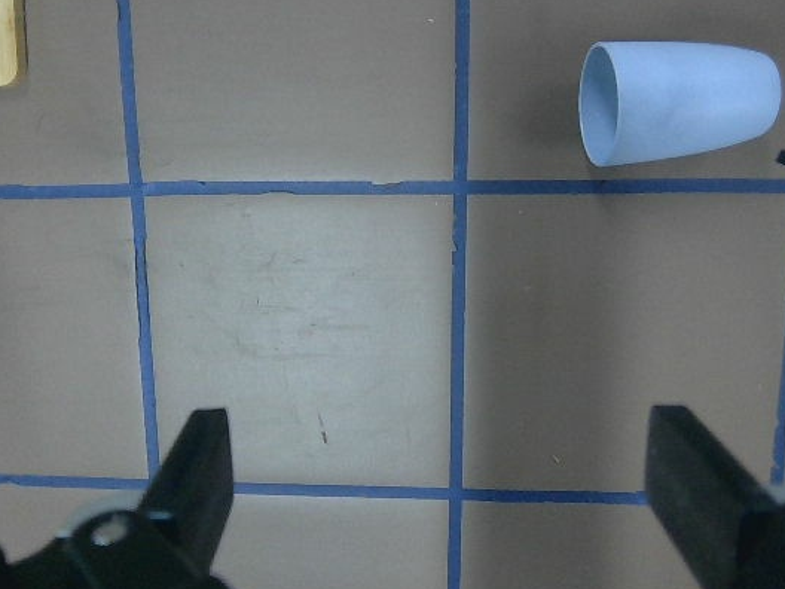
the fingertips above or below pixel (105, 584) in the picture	Above.
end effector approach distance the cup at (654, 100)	27.7 centimeters.
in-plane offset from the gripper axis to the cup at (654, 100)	14.0 centimeters right / 7.3 centimeters up.
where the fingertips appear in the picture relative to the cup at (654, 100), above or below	Below.
